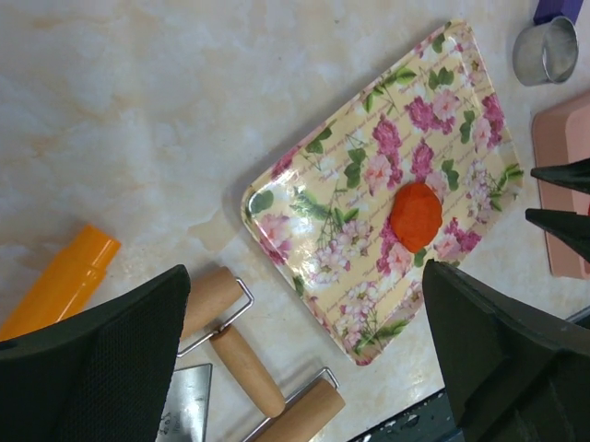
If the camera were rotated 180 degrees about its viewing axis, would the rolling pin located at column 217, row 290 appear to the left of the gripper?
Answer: no
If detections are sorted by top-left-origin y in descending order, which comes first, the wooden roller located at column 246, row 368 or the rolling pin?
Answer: the wooden roller
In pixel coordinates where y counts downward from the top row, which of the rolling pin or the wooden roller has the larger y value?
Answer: the wooden roller
